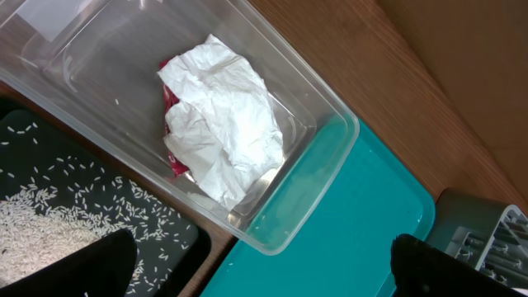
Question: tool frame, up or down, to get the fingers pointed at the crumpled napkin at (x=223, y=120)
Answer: Down

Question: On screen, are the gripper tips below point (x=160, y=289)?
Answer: No

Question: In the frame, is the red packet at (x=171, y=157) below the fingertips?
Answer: No

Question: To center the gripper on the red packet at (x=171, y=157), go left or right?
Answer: Left

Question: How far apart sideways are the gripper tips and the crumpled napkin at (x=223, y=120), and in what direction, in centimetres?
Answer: 4.7 centimetres left

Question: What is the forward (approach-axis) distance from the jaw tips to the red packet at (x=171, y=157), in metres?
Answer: 0.190 metres

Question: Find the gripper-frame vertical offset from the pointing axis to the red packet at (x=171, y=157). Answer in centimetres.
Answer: 6.5 centimetres down

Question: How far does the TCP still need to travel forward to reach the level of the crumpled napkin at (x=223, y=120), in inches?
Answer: 8.4 inches

